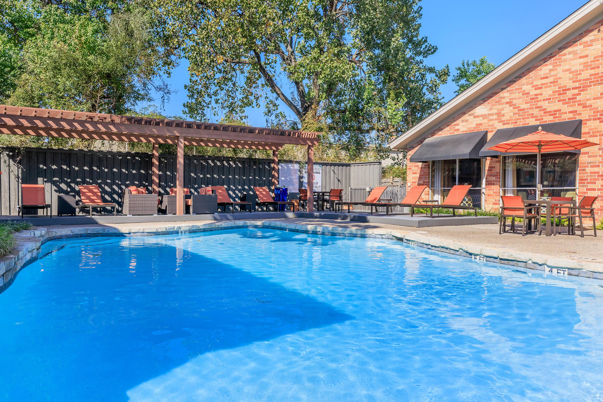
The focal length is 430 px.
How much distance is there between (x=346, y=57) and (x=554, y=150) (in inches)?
497

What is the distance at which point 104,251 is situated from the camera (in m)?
8.27

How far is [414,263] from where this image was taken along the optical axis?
23.7 feet

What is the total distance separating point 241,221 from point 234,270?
553cm

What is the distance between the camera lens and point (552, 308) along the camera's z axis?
15.7 feet

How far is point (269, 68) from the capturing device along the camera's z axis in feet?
75.8

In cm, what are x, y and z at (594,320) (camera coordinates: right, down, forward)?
(298, 122, 433)

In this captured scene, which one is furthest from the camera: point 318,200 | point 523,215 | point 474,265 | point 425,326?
point 318,200

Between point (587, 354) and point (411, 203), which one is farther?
point (411, 203)

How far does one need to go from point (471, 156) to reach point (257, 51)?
1284 cm

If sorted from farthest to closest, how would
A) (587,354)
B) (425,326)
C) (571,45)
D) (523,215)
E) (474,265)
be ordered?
(571,45), (523,215), (474,265), (425,326), (587,354)

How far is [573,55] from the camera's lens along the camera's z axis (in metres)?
11.6

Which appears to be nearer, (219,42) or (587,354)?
(587,354)

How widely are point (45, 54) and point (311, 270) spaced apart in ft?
61.0

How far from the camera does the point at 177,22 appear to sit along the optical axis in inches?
830

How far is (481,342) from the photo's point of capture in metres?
3.89

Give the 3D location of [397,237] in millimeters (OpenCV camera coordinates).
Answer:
(2135, 822, 9492)

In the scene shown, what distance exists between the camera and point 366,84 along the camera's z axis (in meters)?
21.4

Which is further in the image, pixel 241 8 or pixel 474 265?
pixel 241 8

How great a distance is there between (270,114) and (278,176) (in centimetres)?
730

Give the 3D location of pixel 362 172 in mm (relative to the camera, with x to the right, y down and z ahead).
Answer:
(2786, -1305, 19281)

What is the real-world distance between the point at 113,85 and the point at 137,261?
15156 mm

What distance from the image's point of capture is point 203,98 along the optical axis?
889 inches
